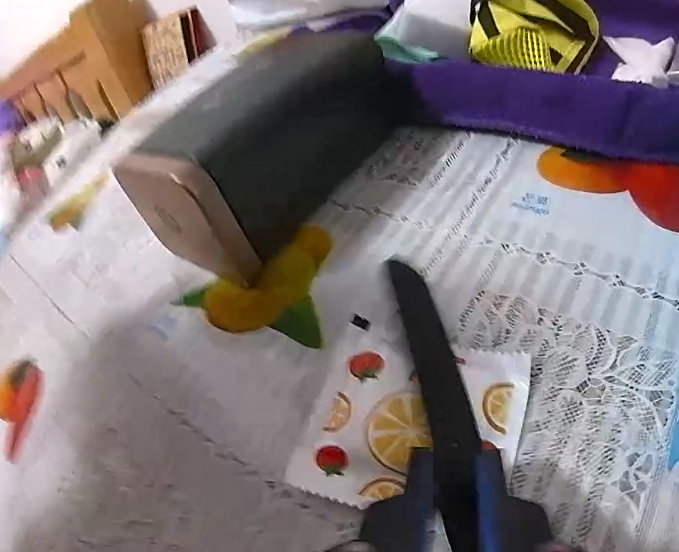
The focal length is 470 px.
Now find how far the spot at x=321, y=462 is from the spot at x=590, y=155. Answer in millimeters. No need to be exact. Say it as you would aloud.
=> one hundred seventy-eight millimetres
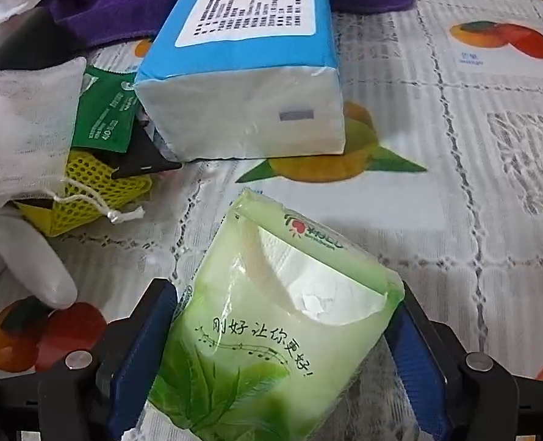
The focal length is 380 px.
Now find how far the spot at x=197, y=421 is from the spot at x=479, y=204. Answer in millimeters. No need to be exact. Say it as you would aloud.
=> one hundred forty-one millimetres
